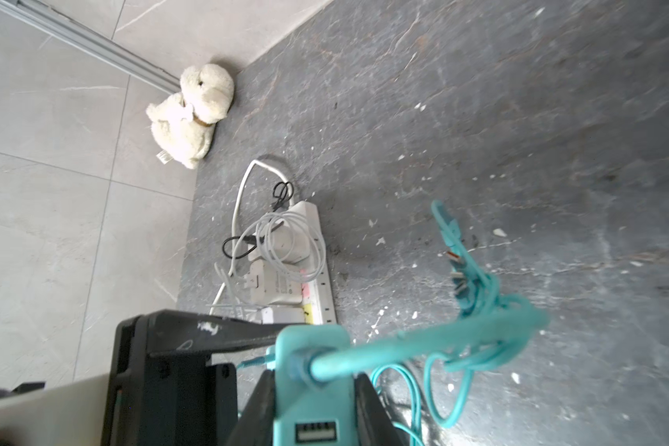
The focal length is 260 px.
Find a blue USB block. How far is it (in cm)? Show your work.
Location: (315, 436)
Endpoints: (275, 396), (354, 396)
Size in pixels = 354 − 275 = 79 px
Real size ≈ 2.4 cm
Depth = focal length × real size ÷ size in pixels = 260 × 2.4 ÷ 79 = 7.9 cm
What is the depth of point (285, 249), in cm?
30.0
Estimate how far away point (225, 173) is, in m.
0.603
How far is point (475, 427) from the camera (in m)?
0.211
